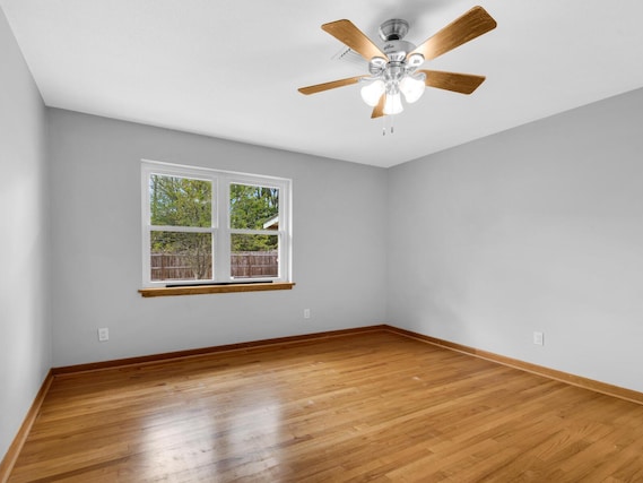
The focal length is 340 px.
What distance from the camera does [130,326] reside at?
3.44 meters

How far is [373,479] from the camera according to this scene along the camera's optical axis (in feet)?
5.75

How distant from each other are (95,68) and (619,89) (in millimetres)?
3988

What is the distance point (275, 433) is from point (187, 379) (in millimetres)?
1286

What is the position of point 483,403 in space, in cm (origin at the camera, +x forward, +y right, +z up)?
(264, 126, -126)

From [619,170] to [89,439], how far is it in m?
4.33

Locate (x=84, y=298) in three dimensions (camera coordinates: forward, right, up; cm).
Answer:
(324, -224, -53)

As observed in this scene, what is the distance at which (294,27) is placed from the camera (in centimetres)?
196

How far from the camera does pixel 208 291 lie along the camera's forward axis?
3787 mm

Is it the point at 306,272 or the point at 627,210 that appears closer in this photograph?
the point at 627,210

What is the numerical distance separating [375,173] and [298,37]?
3248 mm

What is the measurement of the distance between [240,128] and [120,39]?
5.08 feet

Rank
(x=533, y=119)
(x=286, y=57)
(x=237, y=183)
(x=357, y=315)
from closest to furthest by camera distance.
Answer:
(x=286, y=57)
(x=533, y=119)
(x=237, y=183)
(x=357, y=315)

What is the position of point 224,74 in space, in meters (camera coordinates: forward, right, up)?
(2.48, -0.70, 1.21)

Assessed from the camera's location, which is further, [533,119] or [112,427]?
[533,119]

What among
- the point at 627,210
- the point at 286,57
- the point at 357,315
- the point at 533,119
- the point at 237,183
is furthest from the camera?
the point at 357,315

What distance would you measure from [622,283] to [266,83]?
327cm

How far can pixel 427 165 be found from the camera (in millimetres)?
4549

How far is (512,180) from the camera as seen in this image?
11.7 ft

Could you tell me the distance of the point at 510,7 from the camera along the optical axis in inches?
70.0

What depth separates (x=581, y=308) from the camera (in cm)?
300

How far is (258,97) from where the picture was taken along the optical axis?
9.38 feet

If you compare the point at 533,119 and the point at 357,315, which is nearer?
the point at 533,119
